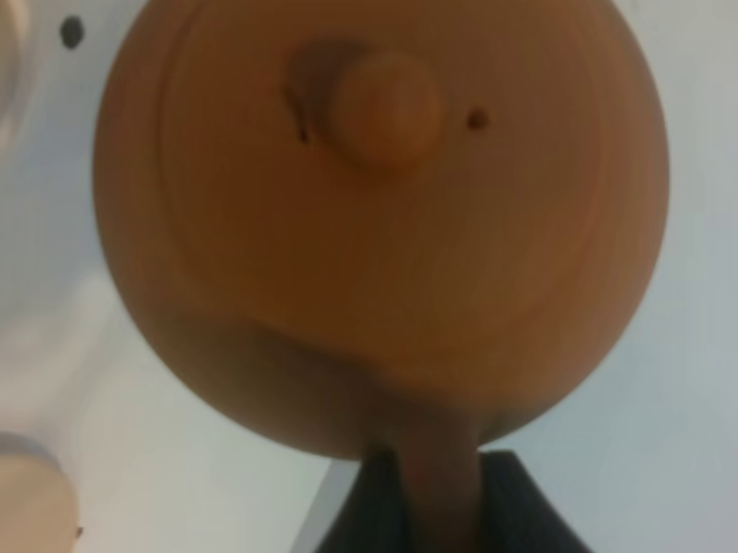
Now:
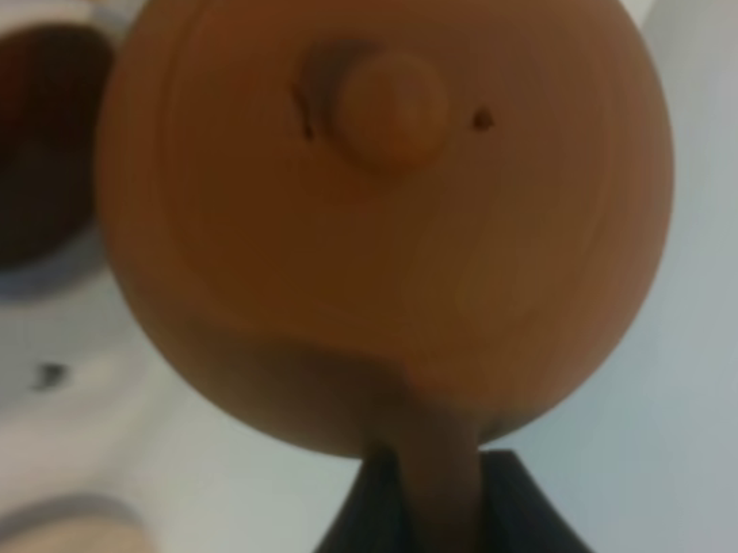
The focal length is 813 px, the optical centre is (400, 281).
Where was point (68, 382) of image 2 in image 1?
out of view
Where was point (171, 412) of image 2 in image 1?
[64, 348]
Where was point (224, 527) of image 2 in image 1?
[137, 466]
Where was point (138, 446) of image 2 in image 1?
[31, 383]
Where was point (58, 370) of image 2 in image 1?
out of view
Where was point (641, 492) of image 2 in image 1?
[567, 418]
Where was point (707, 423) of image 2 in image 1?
[629, 348]
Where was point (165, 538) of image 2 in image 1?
[72, 478]
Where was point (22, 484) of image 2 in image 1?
out of view
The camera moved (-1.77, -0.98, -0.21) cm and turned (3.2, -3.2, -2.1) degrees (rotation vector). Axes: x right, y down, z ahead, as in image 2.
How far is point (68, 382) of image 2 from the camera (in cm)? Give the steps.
Same point in image 1: out of view, so can't triangulate
Depth by eye ~ 21.8 cm
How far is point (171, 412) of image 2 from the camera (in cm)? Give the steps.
Same point in image 1: (64, 348)
Lens distortion: small
Without the rotation = (64, 348) rotated by (-3.2, 3.2, 2.1) degrees = (111, 381)
Parallax in x = 111 - 171 = -60 px
Pixels from centre = 111 - 400 = -289 px
Depth = (focal length * move right - pixels from centre * move ahead) / parallax = (813 * (-1.77) - (-289) * (-0.21)) / (-60) = (-1439.01 - 60.69) / (-60) = -1499.7 / (-60) = 25.0 cm
